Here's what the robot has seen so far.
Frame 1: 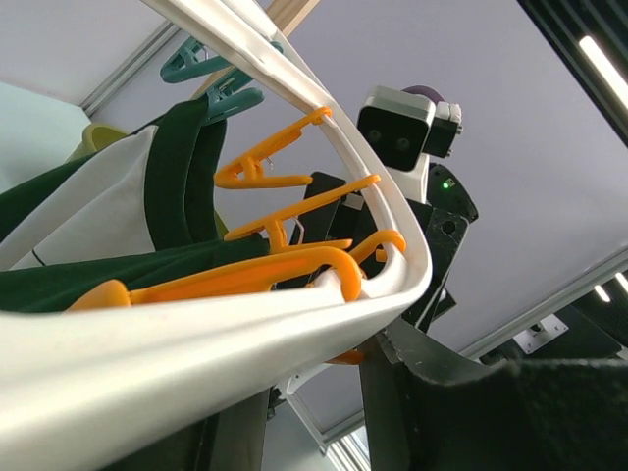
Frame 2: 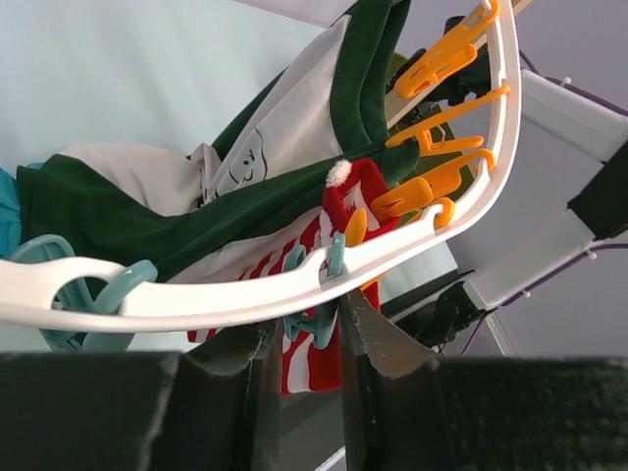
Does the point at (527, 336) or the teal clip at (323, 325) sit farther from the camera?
The point at (527, 336) is the farther one.
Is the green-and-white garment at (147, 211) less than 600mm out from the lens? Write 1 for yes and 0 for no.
1
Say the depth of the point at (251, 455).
It's 76mm away.
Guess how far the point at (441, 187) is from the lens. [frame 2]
It's 188mm away.
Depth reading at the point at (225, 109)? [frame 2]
Approximately 615mm.
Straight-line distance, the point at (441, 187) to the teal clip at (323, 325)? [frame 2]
Approximately 98mm.
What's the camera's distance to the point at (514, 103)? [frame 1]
Somewhere near 831mm.
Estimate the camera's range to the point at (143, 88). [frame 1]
963mm.
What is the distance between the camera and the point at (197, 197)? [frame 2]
That's 452mm.
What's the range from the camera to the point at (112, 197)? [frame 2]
I'd say 391mm.
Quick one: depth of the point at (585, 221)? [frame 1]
837mm from the camera.
